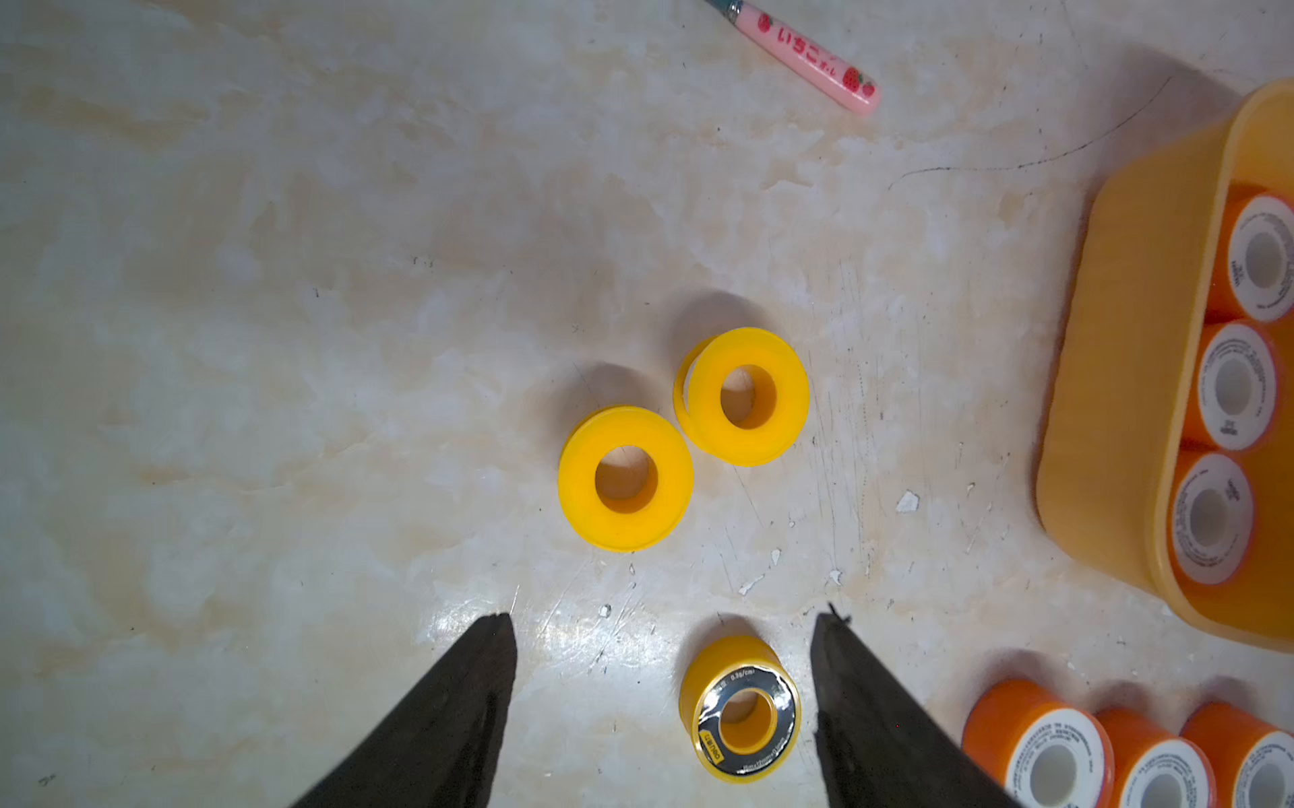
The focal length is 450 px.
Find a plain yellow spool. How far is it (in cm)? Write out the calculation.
Pixel: (622, 526)
Edge pixels: (626, 406), (626, 551)
Size in pixels = 551 - 406 = 145 px
Real size: about 5.7 cm
Depth = focal length * real size / size in pixels = 450 * 5.7 / 145 = 17.7 cm
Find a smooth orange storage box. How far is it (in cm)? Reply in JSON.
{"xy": [1107, 464], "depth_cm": 21.7}
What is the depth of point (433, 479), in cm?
19.8
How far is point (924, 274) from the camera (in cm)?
24.1
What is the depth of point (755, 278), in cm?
22.3
